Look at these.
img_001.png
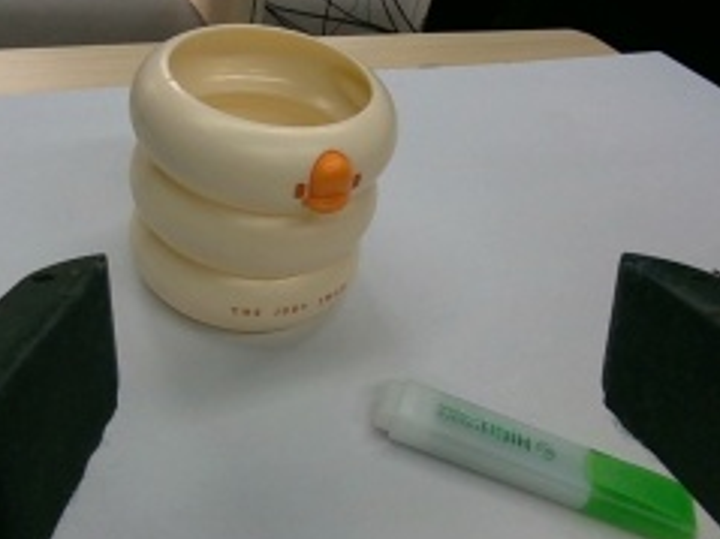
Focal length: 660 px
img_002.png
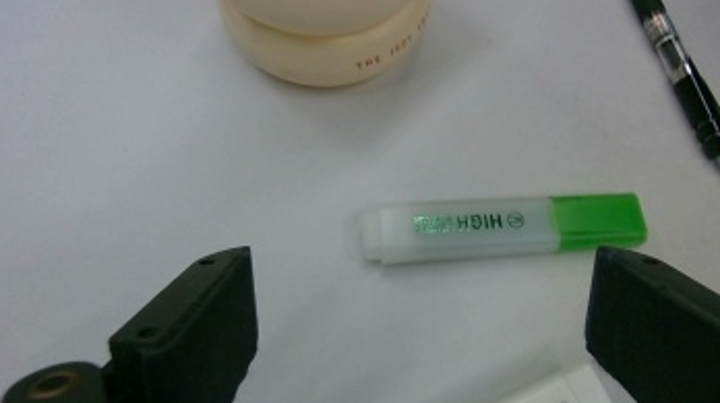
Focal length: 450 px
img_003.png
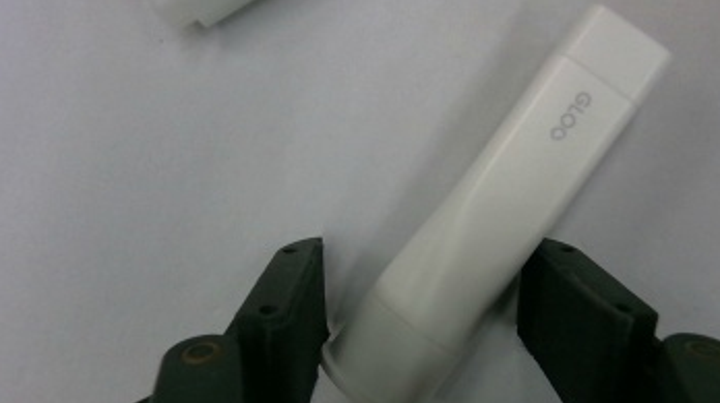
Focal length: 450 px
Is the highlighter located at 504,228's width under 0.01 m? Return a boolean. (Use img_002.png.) False
